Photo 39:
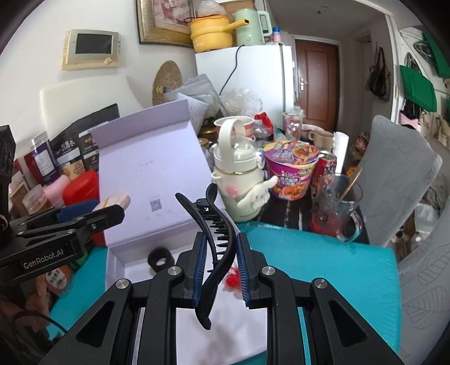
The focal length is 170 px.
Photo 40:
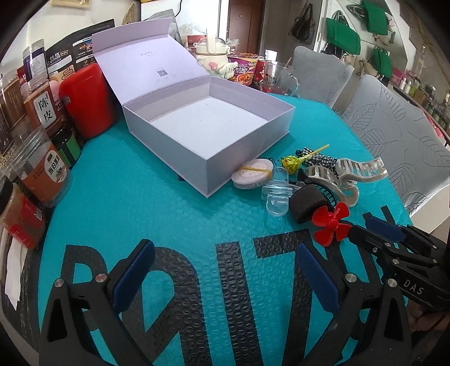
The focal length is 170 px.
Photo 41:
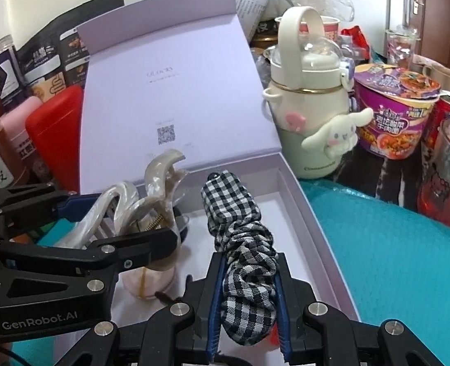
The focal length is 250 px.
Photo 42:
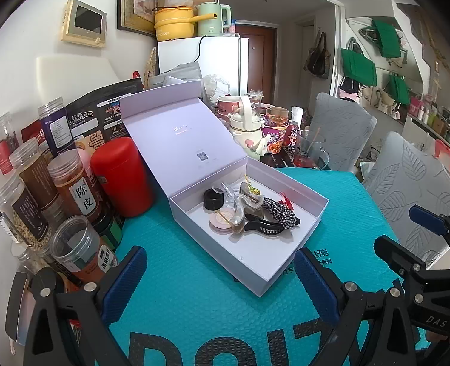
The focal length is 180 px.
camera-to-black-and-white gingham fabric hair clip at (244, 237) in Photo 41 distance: 10.9 cm
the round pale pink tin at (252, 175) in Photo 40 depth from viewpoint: 19.9 cm
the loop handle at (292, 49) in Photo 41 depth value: 19.4 cm
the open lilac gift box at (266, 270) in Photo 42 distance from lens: 26.7 cm
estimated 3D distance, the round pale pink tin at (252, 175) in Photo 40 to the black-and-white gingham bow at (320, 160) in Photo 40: 12.7 cm
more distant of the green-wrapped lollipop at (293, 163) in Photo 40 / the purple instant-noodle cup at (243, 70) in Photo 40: The purple instant-noodle cup
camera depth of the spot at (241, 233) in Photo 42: 32.7 cm
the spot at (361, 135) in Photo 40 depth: 39.5 cm
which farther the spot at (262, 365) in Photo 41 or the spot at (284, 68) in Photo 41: The spot at (284, 68) in Photo 41
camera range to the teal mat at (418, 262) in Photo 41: 17.3 cm
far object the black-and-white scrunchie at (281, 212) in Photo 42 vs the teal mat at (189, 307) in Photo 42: The black-and-white scrunchie
